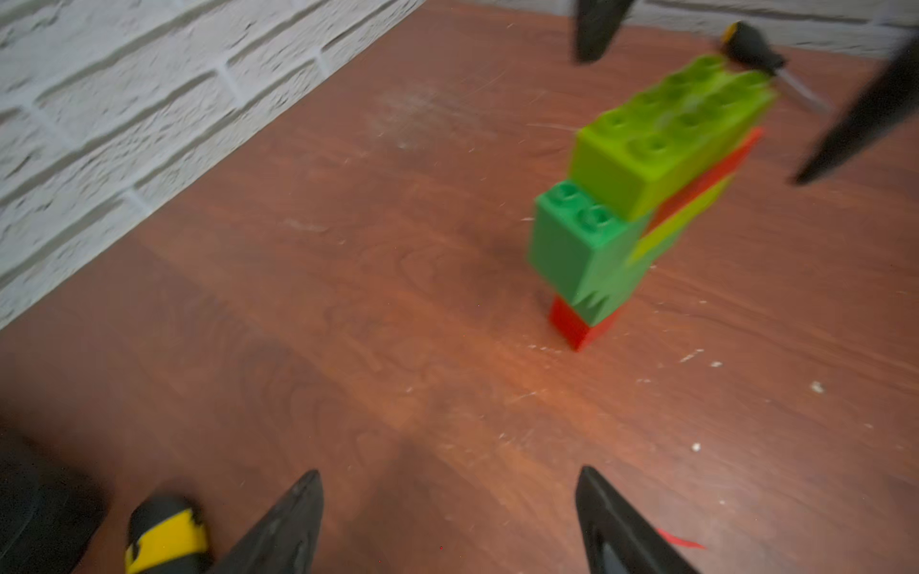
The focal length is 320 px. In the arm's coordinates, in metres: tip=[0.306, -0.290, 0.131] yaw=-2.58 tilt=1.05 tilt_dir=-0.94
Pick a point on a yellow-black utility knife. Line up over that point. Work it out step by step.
Yellow-black utility knife: pixel (163, 536)
Spot straight below the gripper: (478, 499)
Error right in the image ≈ -0.182 m
Error up in the image ≈ -0.017 m
Image right, in the arm's axes = (cos(yaw), sin(yaw)) = (cos(-2.58), sin(-2.58)) = (-0.846, -0.533)
Image up, in the arm's axes = (-sin(yaw), cos(yaw)) = (0.533, -0.846)
Move = error right × image right + error up × image up = -0.182 × (-0.846, -0.533) + (-0.017) × (0.533, -0.846) = (0.145, 0.111) m
Goal = tip + move = (0.306, -0.290) + (0.145, 0.111) = (0.451, -0.179) m
Distance to move = √(0.145² + 0.111²) = 0.183 m
Already lined up (within 0.02 m)? 0.183 ≥ 0.02, so no
